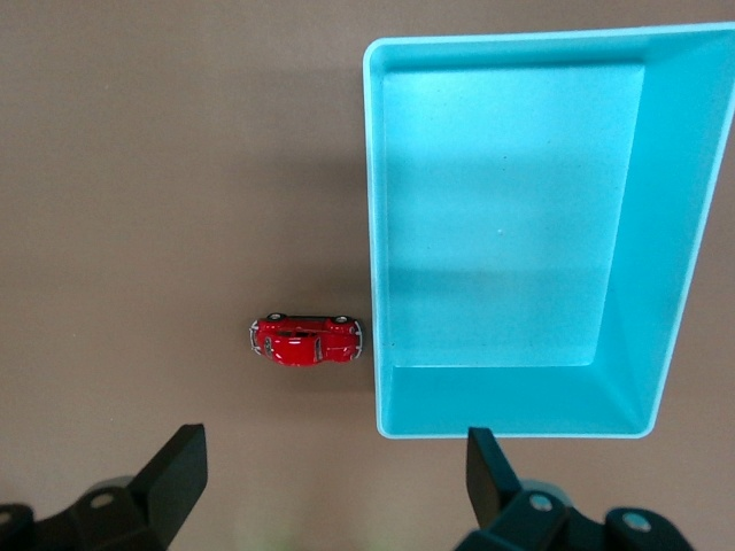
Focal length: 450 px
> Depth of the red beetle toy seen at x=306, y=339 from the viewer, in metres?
about 0.438 m
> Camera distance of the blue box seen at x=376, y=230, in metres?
about 0.339 m
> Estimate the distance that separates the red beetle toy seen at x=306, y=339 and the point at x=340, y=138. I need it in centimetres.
about 19.3 cm
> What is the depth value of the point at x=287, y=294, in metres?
about 0.459 m
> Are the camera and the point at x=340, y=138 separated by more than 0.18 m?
yep
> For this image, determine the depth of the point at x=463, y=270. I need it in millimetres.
about 439 mm
